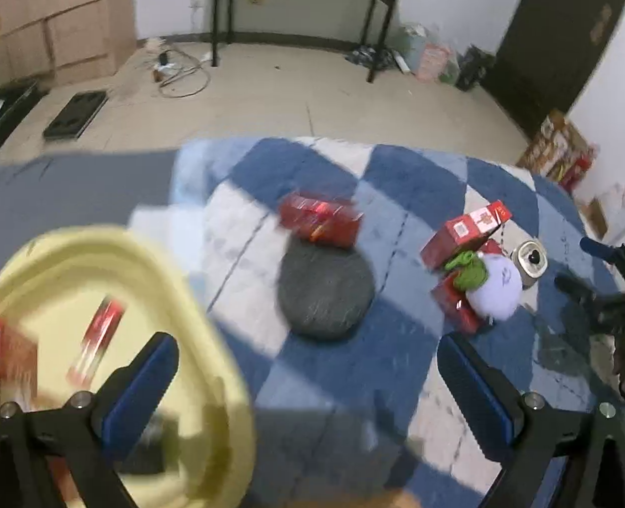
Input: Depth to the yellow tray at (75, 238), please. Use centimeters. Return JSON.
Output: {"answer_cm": 18.8}
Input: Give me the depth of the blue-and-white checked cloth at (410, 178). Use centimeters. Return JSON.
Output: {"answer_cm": 31.8}
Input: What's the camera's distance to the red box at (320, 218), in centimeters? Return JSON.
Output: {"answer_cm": 18.7}
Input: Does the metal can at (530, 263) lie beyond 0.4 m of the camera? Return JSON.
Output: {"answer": false}
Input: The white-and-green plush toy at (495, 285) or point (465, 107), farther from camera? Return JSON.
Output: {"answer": "point (465, 107)"}
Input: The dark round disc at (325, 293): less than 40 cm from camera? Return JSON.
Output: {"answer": true}
